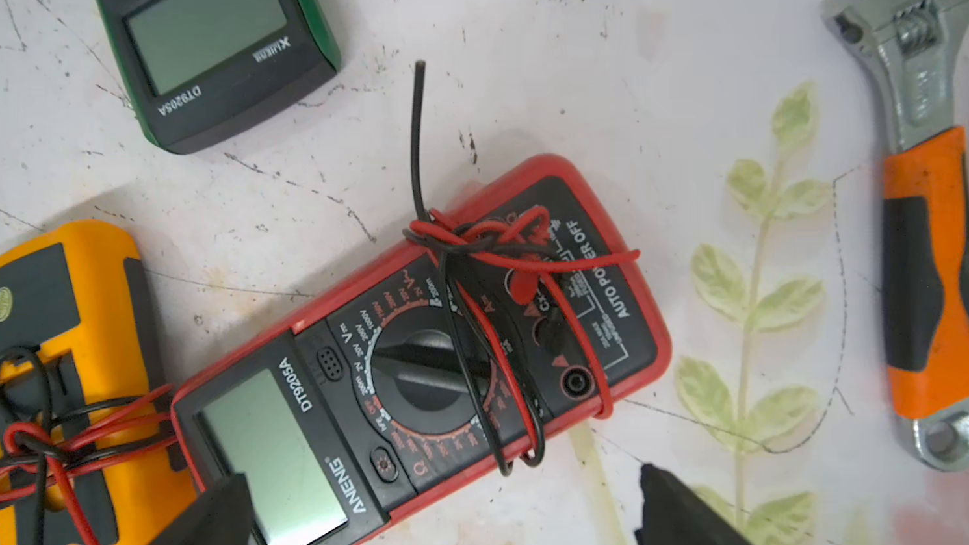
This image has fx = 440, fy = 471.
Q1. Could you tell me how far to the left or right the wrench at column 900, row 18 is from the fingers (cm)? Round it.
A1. Probably 17 centimetres to the right.

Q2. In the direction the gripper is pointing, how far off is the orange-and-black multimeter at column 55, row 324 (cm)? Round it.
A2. That'd be 8 centimetres.

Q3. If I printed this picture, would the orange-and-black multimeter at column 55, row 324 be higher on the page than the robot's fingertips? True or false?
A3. True.

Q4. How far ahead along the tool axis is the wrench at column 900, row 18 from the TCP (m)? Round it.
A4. It's 0.12 metres.

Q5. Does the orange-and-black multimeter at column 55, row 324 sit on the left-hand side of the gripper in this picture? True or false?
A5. True.

